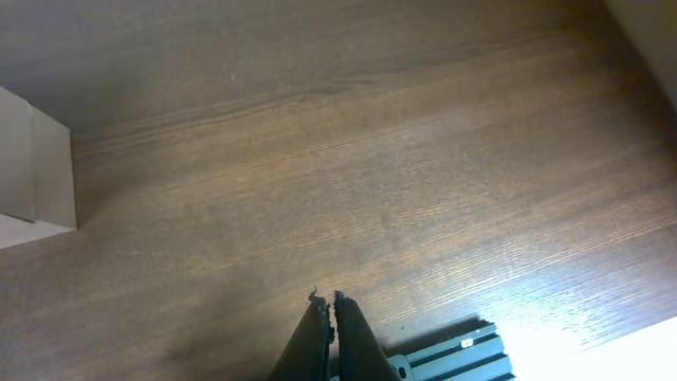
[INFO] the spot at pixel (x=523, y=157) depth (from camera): 43.2 centimetres
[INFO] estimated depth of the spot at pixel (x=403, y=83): 45.9 centimetres
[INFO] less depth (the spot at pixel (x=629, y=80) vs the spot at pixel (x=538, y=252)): The spot at pixel (x=538, y=252)
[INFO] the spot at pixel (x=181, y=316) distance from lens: 37.0 centimetres
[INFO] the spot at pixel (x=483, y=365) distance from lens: 35.1 centimetres
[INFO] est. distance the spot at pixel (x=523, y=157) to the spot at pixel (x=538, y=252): 11.9 centimetres
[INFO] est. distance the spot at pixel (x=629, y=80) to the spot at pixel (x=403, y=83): 31.6 centimetres
